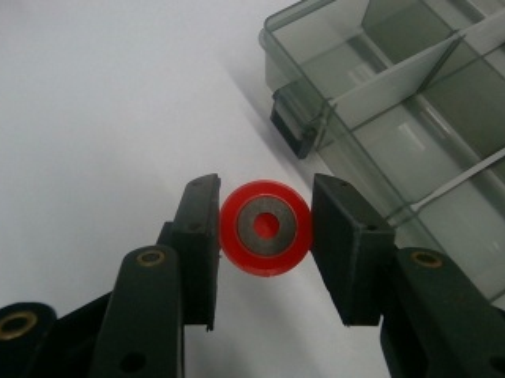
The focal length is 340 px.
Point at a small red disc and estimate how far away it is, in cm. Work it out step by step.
Pixel: (265, 218)
Edge pixels: (265, 180), (265, 276)
Span in the image = 276 − 180 = 96 px
True span ≈ 2.5 cm
Depth = focal length × true span ÷ span in the image = 340 × 2.5 ÷ 96 = 8.9 cm
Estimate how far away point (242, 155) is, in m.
0.172
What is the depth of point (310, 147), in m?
0.154
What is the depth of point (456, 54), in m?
0.142
